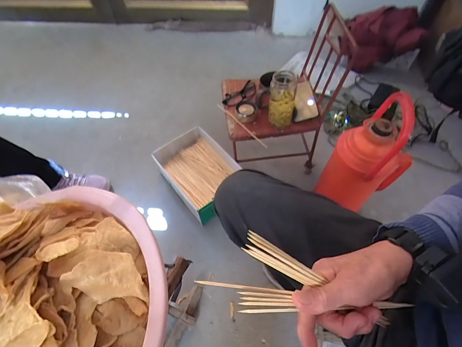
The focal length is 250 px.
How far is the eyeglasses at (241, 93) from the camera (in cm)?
82.8
